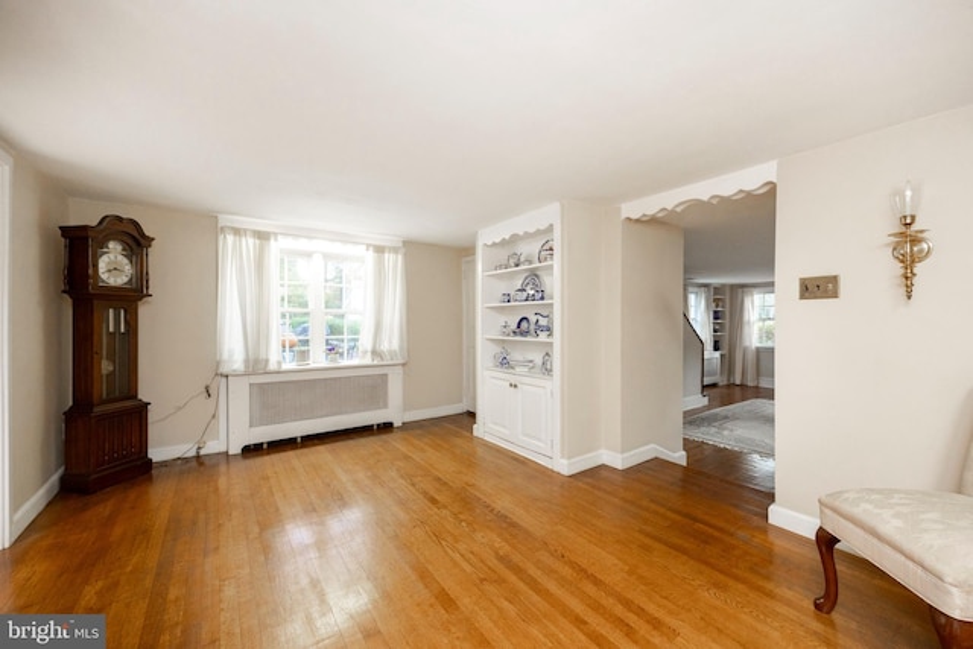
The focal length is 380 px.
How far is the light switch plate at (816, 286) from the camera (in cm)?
230.1
